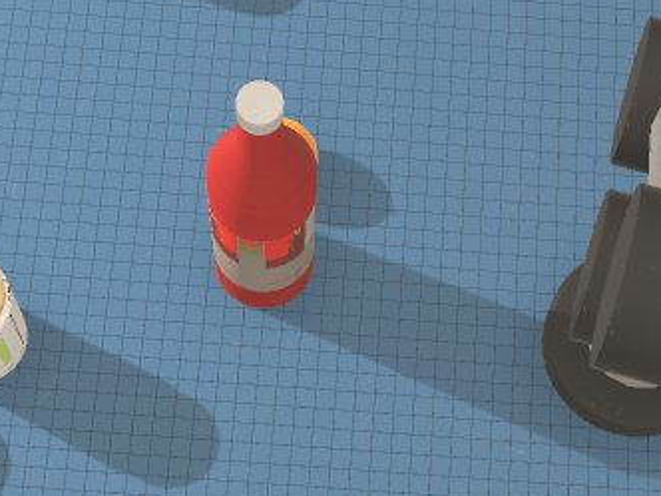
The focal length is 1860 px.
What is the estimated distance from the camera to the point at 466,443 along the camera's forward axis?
1.404 metres

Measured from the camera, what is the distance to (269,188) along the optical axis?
4.059ft

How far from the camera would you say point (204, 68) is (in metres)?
1.503

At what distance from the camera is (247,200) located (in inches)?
49.05

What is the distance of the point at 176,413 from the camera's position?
140.7 cm

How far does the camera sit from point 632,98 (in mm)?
1265
